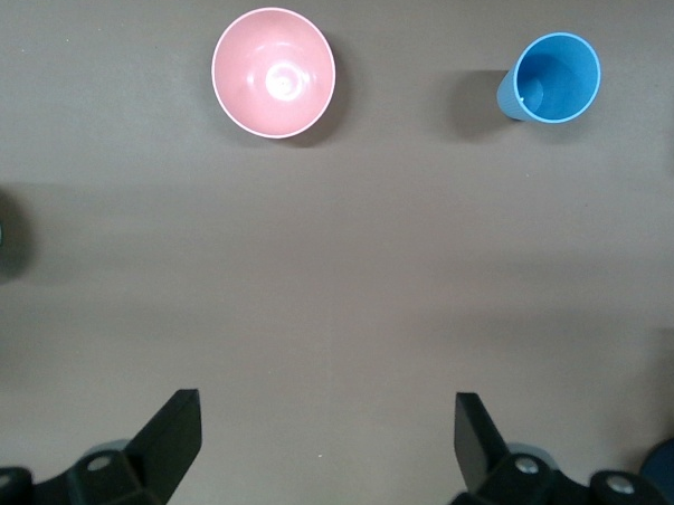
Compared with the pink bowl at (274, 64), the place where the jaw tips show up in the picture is lower.
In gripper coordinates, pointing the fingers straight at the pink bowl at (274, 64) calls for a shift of 9 centimeters to the left and 23 centimeters up.
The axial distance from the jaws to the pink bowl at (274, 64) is 37 centimeters.
